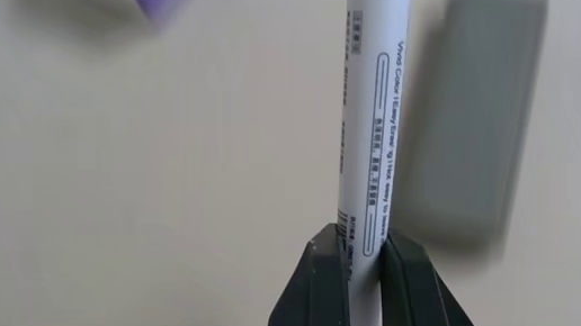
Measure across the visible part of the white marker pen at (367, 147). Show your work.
Actual size ≈ 1.3 cm
Opposite edges: (341, 147), (395, 149)
Apparent size = √((395 - 341)² + (149 - 147)²) = 54 px
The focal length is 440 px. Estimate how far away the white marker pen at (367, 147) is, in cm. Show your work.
Depth = focal length · actual size / apparent size = 440 · 1.3 / 54 = 10.6 cm
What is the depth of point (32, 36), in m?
0.341
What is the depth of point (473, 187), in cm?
24.3
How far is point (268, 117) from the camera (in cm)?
29.6
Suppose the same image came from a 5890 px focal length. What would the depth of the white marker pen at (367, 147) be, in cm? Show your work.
Depth = focal length · actual size / apparent size = 5890 · 1.3 / 54 = 141.8 cm
